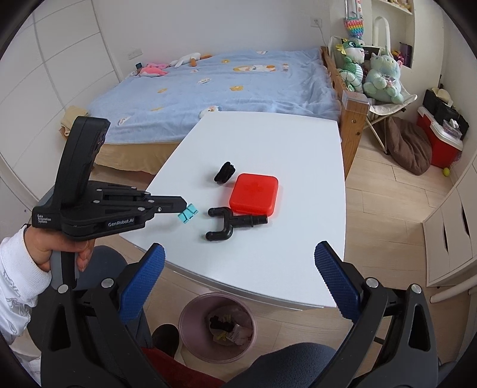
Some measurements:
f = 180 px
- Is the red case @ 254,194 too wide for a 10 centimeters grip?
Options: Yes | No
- No
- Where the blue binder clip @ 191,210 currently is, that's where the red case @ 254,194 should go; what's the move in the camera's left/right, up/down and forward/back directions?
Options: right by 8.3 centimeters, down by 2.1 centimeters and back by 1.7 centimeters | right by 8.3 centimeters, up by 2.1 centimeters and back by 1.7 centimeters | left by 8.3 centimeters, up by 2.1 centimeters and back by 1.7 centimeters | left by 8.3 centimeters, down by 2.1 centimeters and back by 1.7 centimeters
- left by 8.3 centimeters, down by 2.1 centimeters and back by 1.7 centimeters
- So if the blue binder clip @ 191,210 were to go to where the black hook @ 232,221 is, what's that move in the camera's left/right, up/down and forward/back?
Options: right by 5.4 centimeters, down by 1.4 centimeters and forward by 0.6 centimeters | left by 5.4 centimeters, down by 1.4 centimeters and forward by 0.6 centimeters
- right by 5.4 centimeters, down by 1.4 centimeters and forward by 0.6 centimeters
